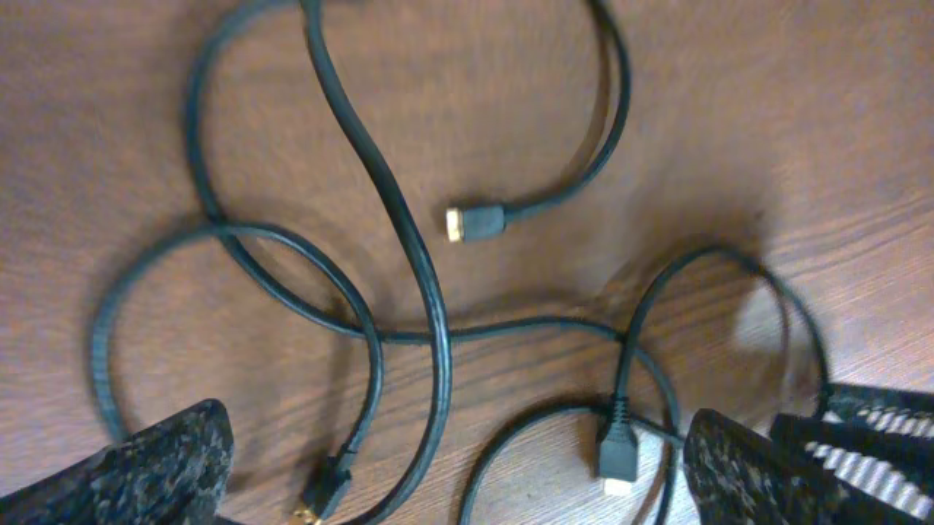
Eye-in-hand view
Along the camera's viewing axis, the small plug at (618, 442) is 24 cm out.
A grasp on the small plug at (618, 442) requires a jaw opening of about 2 cm.
